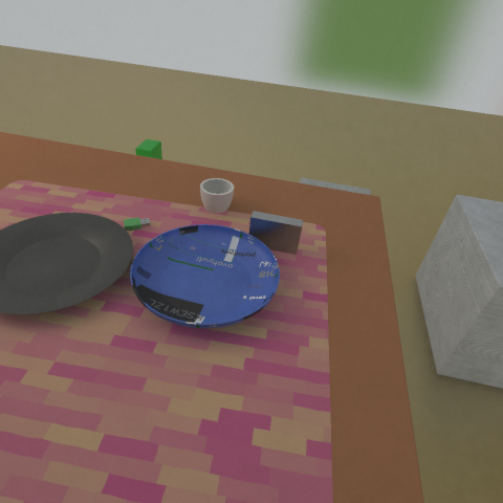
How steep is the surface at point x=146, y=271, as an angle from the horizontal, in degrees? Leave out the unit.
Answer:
26
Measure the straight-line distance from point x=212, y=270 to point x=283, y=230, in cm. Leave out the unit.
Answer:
10.0
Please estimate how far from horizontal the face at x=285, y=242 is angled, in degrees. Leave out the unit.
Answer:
90
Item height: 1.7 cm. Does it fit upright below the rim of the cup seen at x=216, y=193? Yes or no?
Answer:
yes
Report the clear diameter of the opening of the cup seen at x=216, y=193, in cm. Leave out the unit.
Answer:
4.1
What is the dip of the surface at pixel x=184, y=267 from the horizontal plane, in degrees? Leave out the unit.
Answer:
0
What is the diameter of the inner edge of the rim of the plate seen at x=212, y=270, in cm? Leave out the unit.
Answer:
15.8
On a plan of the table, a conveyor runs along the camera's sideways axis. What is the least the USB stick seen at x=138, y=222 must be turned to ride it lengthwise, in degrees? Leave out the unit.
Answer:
22
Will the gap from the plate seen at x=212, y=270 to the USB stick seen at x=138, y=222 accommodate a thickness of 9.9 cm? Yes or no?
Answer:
no
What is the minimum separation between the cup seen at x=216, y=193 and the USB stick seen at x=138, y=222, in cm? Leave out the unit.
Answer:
7.9
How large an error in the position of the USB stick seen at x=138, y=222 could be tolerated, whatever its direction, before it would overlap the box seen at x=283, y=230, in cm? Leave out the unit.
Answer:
13.3
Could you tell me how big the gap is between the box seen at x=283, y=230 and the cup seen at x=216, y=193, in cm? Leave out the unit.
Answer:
6.4
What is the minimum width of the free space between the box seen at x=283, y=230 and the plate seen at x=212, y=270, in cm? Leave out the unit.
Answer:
0.5
